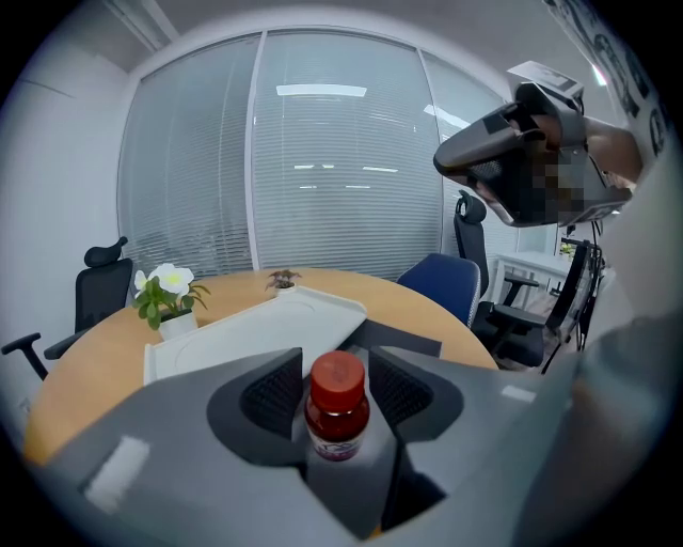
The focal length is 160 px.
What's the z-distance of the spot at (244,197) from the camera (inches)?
About 27.0 inches.

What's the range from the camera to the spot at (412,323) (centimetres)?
About 30.5 centimetres.

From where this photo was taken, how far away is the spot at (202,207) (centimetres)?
About 65.4 centimetres.

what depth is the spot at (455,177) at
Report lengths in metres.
About 0.130 metres.

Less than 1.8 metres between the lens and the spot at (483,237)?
Yes.

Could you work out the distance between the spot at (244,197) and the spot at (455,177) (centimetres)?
About 85.4 centimetres.

